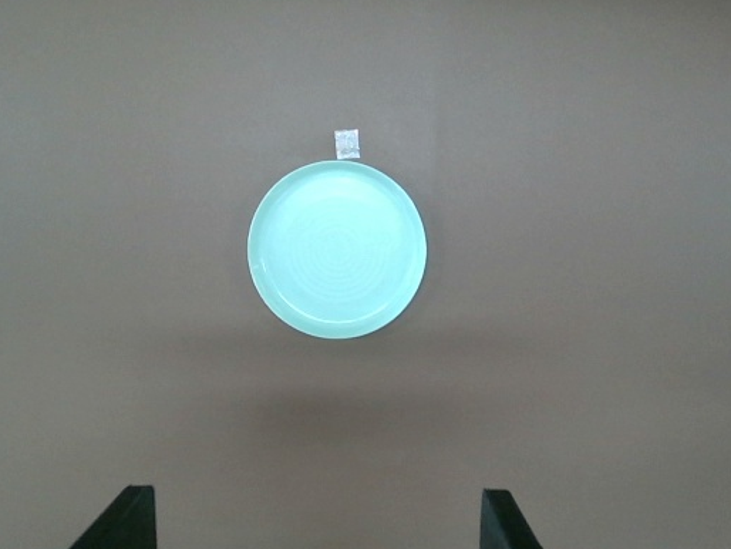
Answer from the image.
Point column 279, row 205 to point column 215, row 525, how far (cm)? Roughly 37.5 cm.
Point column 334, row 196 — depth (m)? Roughly 0.585 m.
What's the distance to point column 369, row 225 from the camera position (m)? Roughly 0.588 m.
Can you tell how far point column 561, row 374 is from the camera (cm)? Roughly 60.8 cm.
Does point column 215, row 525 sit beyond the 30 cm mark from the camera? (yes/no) Yes.
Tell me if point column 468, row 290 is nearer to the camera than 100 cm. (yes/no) Yes.
